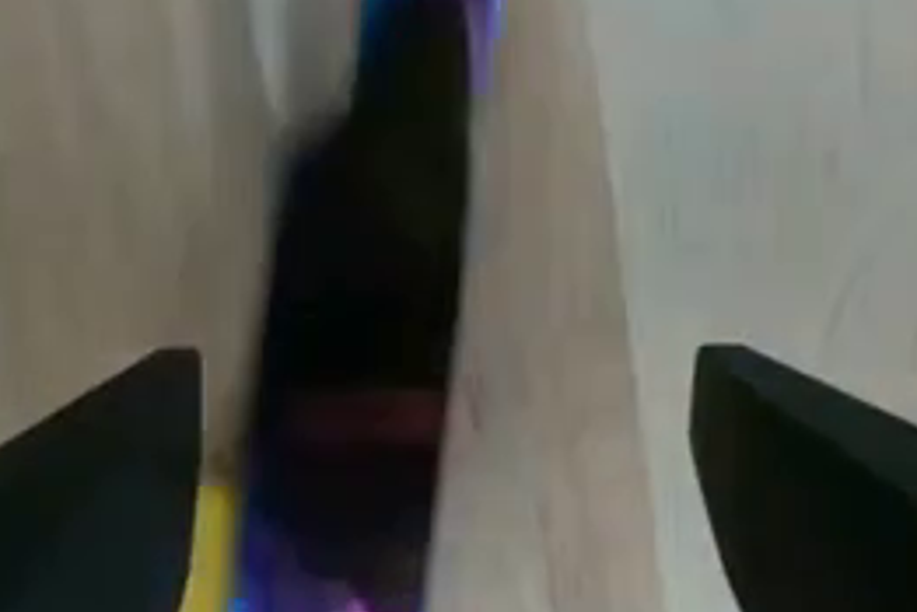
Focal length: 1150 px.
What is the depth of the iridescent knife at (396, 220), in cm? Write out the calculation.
Actual size ≈ 1.9 cm
Endpoints: (282, 208), (463, 228)
Apparent size = sqrt((463 - 282)^2 + (228 - 208)^2) = 182 px
Depth = focal length * actual size / apparent size = 1150 * 1.9 / 182 = 12.0 cm
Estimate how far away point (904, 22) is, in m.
0.120
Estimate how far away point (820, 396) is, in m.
0.093
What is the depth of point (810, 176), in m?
0.122
